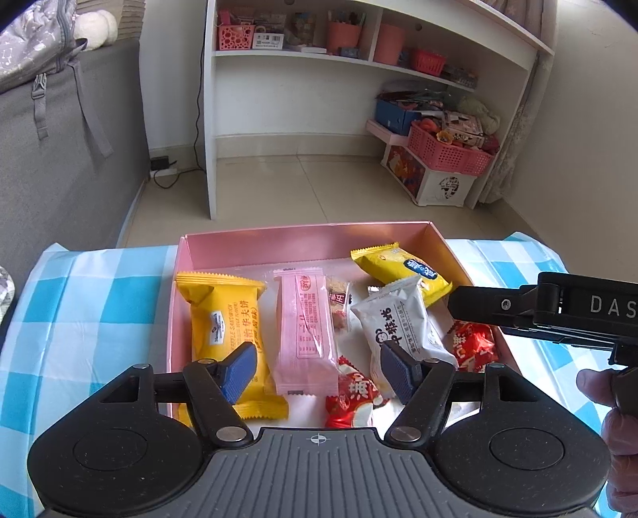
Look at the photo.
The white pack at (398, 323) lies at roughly 21.2 centimeters from the camera.
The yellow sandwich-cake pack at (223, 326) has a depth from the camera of 18.1 centimeters.
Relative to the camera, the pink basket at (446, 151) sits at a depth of 83.9 centimeters.
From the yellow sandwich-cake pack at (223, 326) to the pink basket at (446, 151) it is 91.7 centimeters.
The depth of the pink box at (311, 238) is 27.9 centimeters.
